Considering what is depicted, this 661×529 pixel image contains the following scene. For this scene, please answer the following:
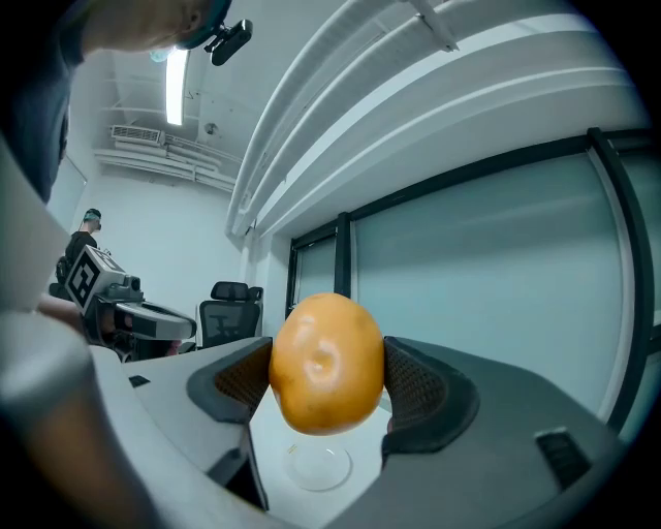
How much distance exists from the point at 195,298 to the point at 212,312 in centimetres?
142.1

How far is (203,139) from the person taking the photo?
68.48 inches

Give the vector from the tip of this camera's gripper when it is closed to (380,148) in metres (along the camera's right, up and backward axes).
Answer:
(0.274, 0.641, -0.583)

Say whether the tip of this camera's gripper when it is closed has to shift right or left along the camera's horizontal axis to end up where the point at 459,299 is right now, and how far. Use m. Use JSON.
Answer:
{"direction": "right", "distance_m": 0.634}

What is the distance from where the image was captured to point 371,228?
112.6 centimetres

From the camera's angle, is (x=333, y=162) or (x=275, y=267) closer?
(x=333, y=162)

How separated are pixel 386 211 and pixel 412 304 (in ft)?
2.099

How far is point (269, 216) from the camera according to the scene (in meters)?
1.848

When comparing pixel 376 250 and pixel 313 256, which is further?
pixel 313 256

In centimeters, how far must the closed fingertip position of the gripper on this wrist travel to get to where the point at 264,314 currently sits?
181.6

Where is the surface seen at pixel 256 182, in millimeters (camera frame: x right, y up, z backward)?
(-1364, 1482, -2608)

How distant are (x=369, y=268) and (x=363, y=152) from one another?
75.4 centimetres

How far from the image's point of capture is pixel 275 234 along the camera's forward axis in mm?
1816

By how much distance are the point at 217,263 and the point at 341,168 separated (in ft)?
8.012

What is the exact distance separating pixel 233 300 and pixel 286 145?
4.362 feet

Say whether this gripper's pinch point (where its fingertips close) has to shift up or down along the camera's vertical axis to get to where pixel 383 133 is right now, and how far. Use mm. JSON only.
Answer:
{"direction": "up", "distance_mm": 749}

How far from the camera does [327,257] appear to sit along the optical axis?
148.3 cm

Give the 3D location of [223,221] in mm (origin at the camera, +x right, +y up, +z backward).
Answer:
(-1855, 695, -2404)

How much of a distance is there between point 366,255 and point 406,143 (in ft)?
2.472

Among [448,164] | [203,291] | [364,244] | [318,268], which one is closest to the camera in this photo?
[448,164]

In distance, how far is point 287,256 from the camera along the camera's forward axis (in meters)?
1.936

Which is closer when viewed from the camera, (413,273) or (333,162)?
(413,273)

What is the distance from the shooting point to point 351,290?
3.852 feet

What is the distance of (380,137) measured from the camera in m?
0.723

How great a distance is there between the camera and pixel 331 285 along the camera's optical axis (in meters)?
1.389

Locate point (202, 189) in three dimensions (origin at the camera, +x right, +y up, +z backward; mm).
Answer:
(-2228, 1264, -2175)

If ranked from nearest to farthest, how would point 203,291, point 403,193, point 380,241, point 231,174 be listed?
1. point 403,193
2. point 380,241
3. point 203,291
4. point 231,174
